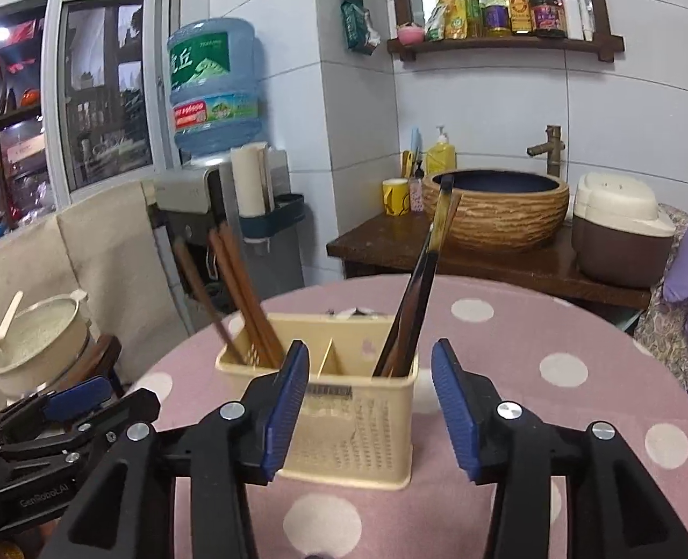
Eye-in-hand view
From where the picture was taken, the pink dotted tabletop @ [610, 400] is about 279 mm away.
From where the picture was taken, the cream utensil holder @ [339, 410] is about 214 mm away.
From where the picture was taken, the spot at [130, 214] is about 847 mm away.
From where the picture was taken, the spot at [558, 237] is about 715 mm away.
